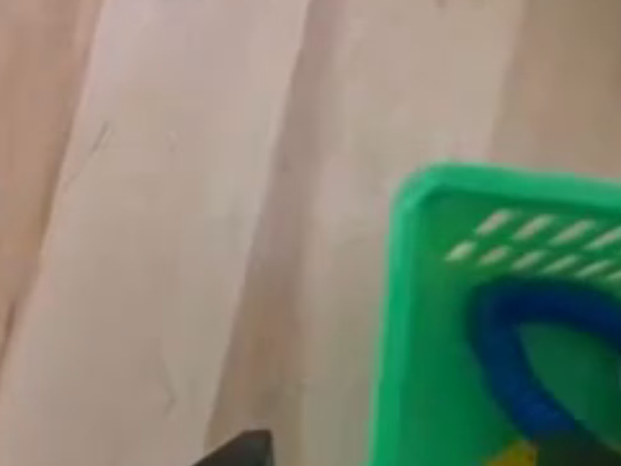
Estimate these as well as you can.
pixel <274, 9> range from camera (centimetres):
19
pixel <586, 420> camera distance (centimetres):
18
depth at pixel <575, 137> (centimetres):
19
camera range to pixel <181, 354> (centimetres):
18
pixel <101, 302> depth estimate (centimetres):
18
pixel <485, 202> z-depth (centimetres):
13
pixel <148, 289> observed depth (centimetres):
18
